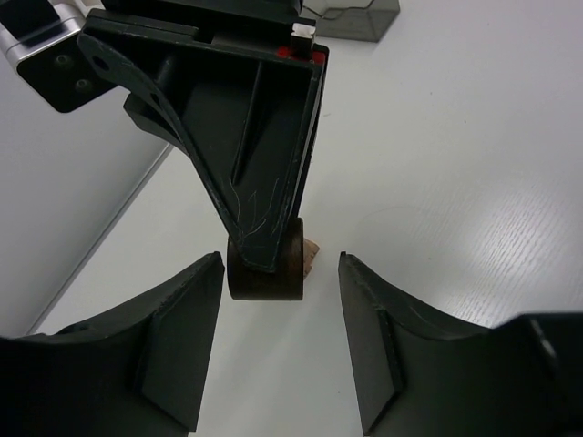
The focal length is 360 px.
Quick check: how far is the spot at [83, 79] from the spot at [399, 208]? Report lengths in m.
Close to 0.33 metres.
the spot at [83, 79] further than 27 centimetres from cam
No
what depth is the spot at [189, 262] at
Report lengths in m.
It's about 0.52 metres away.
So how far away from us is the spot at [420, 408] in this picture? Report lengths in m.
Looks like 0.06 metres.
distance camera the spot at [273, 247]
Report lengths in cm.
It's about 13 centimetres away.
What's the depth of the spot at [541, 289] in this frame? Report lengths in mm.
About 315 millimetres from the camera.
